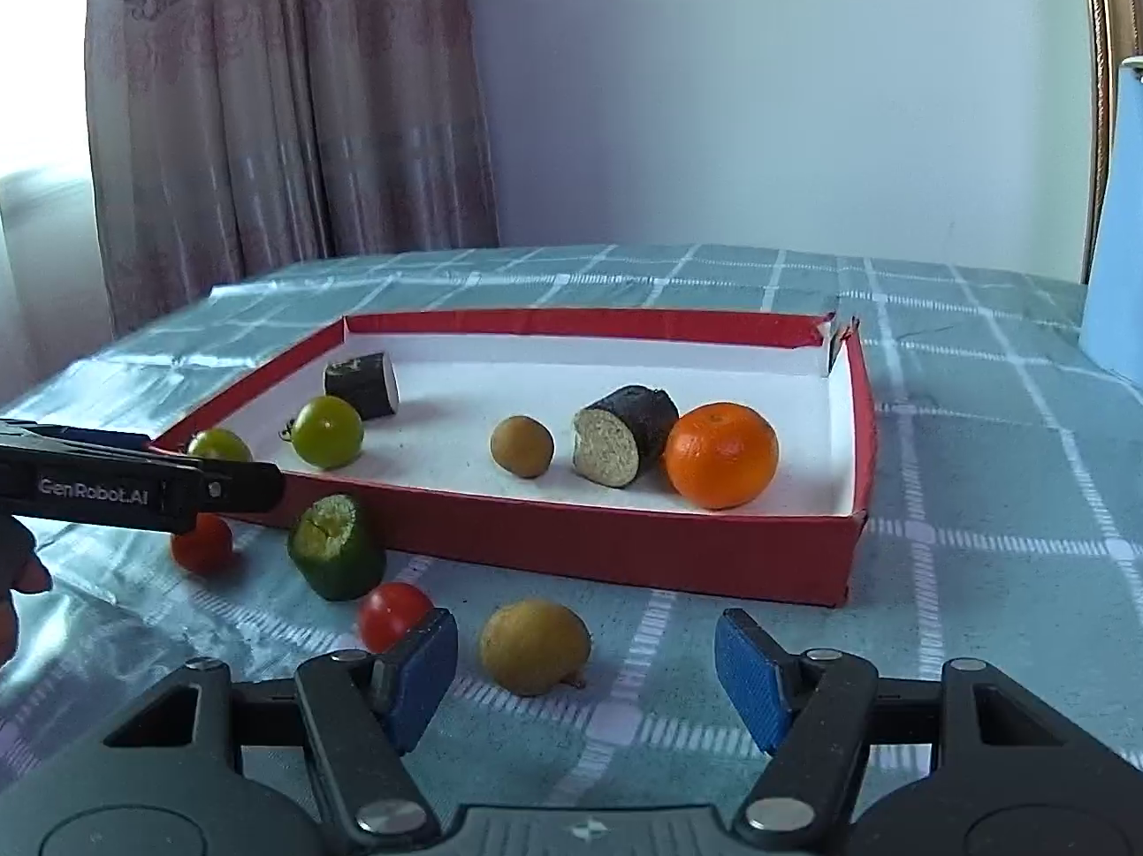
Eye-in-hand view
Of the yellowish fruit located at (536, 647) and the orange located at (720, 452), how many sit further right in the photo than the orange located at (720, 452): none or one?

None

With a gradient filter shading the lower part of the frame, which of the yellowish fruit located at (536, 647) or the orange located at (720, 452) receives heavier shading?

The yellowish fruit

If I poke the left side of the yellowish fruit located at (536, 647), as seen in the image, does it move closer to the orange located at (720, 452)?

Yes

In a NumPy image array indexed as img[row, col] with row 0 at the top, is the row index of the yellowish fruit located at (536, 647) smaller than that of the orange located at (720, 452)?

No

